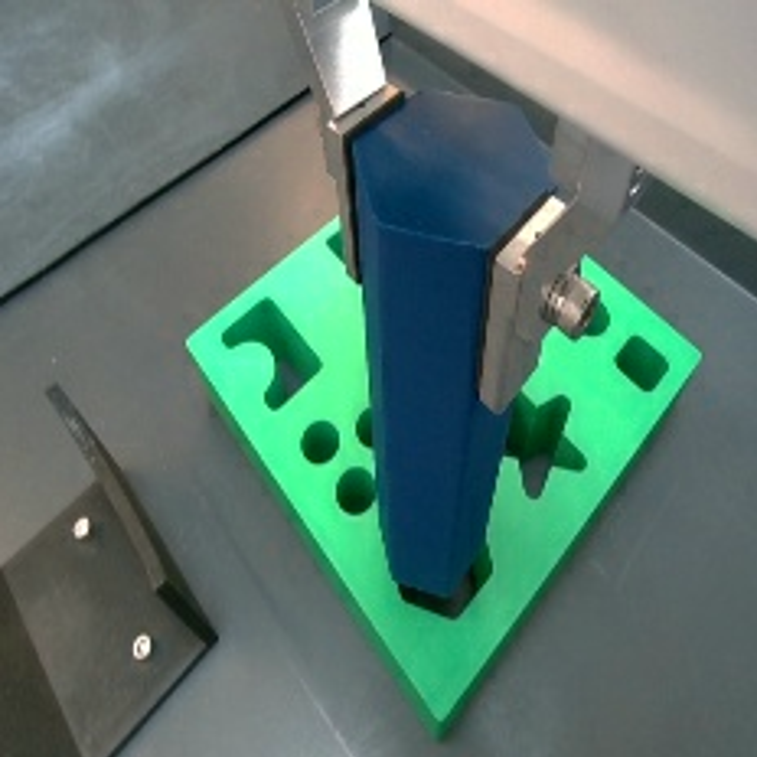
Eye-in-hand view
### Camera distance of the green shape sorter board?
Roughly 36.5 cm

